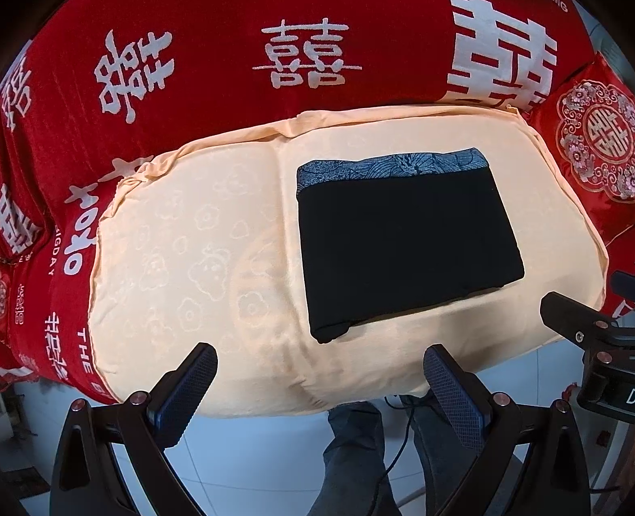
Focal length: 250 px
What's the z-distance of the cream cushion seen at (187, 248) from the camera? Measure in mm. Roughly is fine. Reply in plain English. In camera coordinates, the cream cushion seen at (187, 248) has a depth of 371 mm.
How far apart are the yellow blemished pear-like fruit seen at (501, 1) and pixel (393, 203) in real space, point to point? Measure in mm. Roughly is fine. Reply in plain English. I don't see the yellow blemished pear-like fruit anywhere in the frame.
